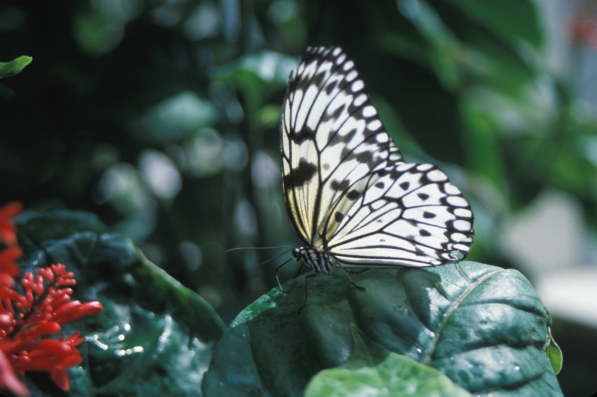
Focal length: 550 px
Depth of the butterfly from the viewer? 18.3 centimetres.
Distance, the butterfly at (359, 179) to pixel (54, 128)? 15.1 centimetres.
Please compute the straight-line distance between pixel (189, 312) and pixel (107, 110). 14.2 centimetres.
